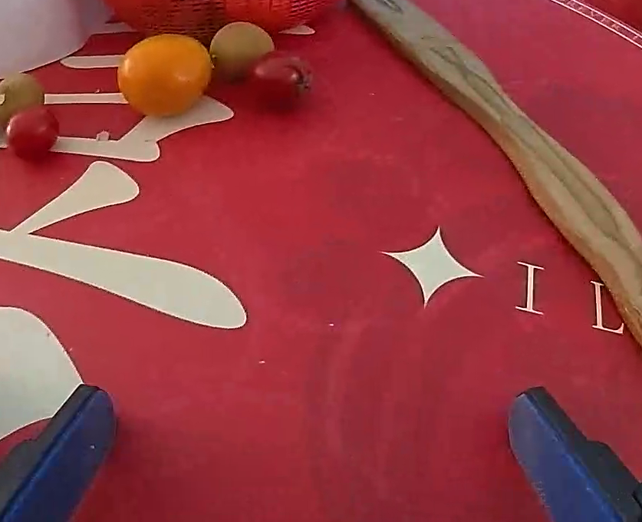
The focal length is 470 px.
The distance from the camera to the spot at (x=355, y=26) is 0.228 metres.
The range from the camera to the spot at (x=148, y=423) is 0.111 metres.
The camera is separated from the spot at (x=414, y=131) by 0.177 metres.
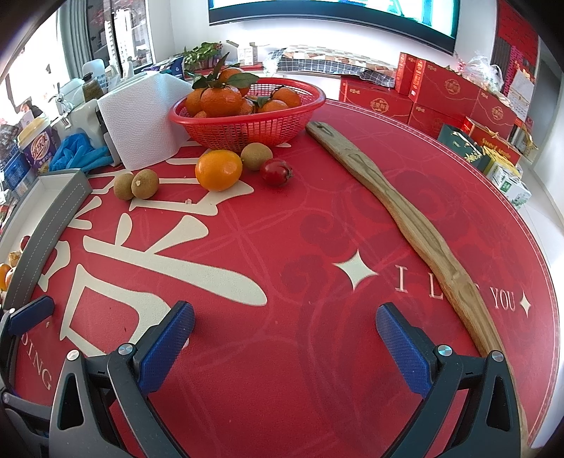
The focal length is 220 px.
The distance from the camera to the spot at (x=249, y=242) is 0.142 metres.
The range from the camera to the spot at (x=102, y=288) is 0.116 metres.
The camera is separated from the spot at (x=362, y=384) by 0.090 metres.
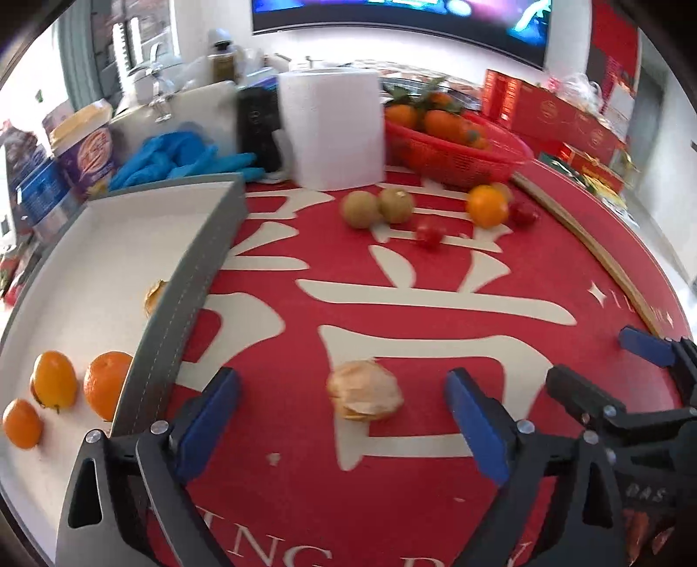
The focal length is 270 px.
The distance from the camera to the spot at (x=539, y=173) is 0.276 metres.
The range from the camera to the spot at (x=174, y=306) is 0.111 metres.
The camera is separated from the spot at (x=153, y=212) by 0.188 metres.
